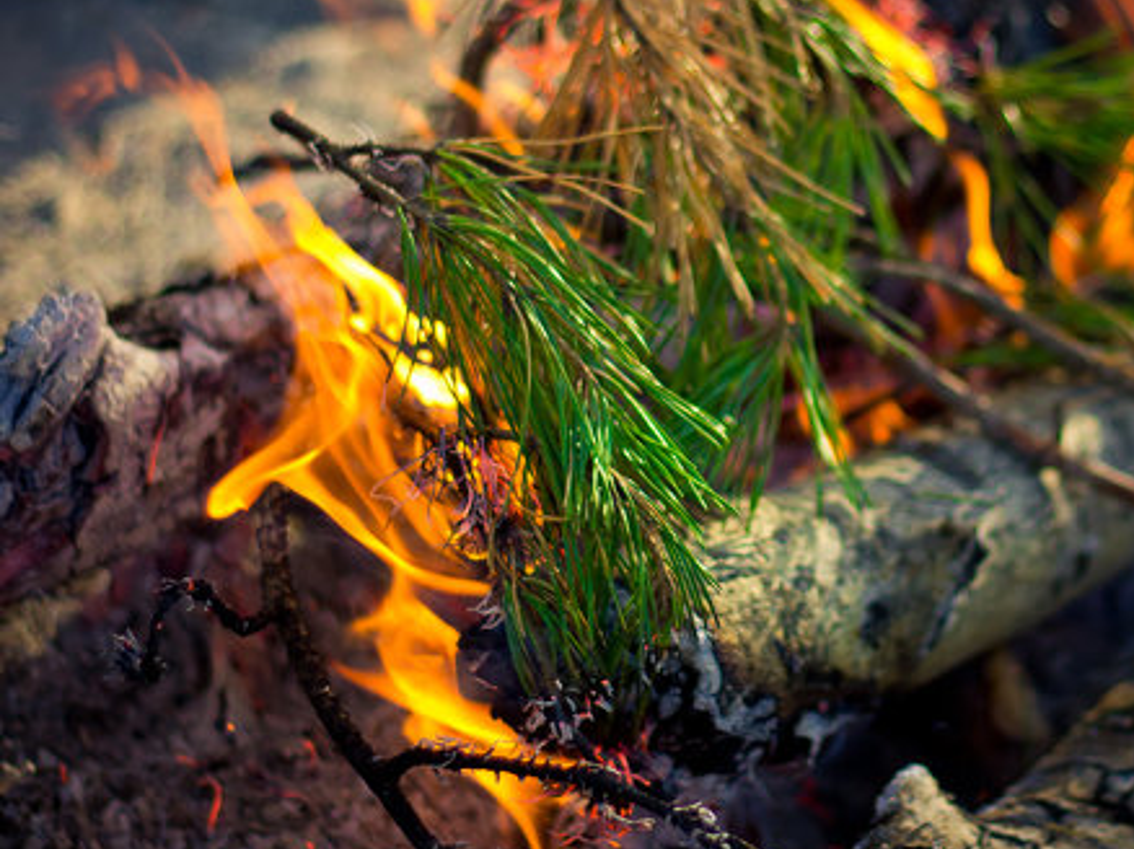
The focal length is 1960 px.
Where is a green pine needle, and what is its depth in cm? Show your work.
Pixel: (560, 423)
Opposite edges: (462, 148), (638, 650)
Size in the image = √((638 − 462)² + (650 − 148)²) = 532 px
Physical size ≈ 14.7 cm
Depth = focal length × physical size / size in the image = 1960 × 14.7 / 532 = 54.2 cm
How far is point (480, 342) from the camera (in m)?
0.548
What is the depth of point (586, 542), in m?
0.539
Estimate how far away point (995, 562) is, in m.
0.681
